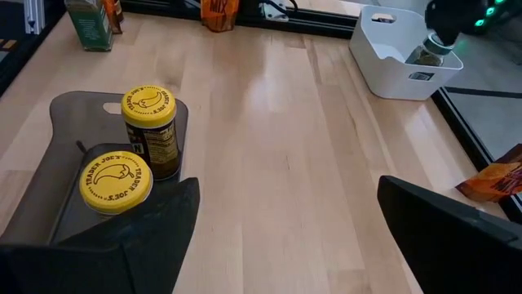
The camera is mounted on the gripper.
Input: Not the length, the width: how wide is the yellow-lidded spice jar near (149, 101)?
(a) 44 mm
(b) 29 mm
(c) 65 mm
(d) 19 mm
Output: a
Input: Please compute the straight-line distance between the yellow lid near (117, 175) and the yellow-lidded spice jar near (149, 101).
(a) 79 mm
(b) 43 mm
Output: a
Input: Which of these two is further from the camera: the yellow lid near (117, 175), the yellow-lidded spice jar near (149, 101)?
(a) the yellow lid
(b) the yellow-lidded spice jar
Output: b
